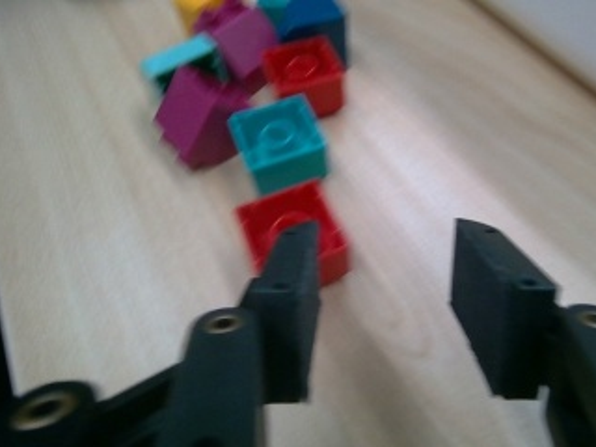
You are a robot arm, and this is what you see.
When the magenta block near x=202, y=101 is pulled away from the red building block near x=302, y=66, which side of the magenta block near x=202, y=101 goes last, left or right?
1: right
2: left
1: right
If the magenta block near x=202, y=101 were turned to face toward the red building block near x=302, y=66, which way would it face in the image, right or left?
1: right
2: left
1: right
